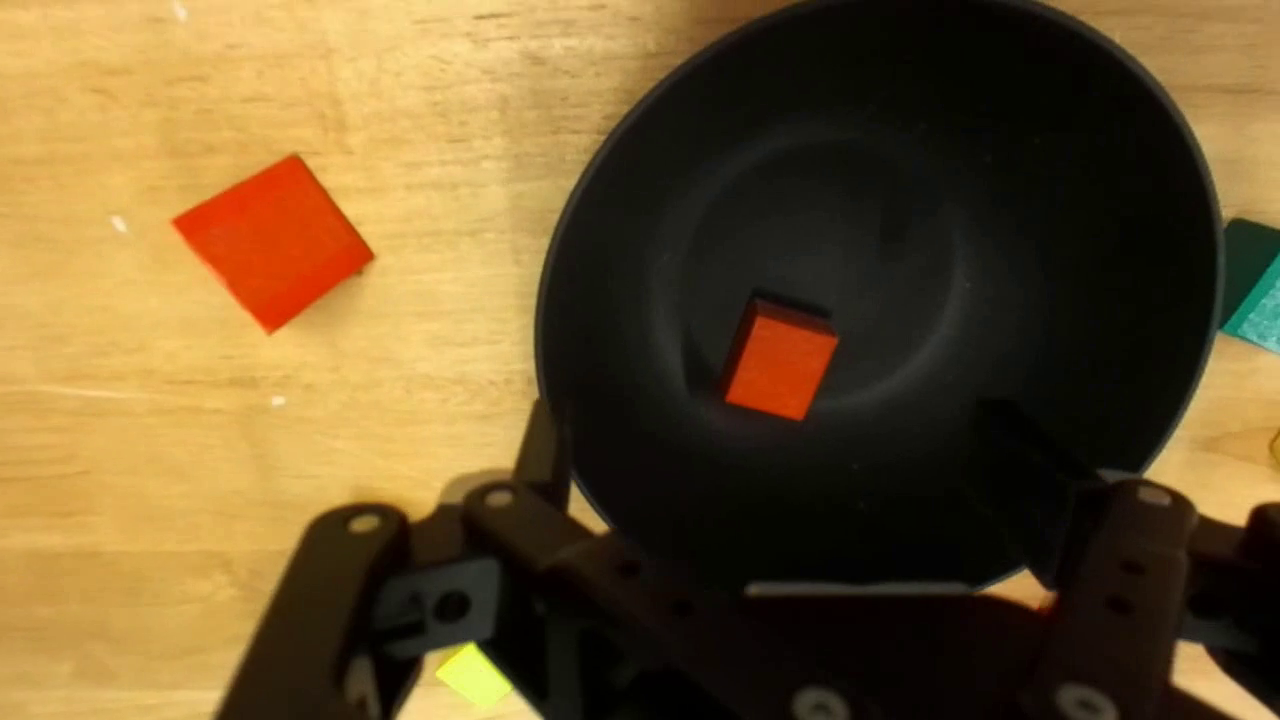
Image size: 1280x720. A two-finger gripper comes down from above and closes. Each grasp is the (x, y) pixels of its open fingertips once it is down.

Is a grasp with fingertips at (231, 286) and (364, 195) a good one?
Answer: Yes

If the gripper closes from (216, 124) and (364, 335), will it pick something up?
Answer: Yes

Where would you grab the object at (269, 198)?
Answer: [[187, 137], [376, 334]]

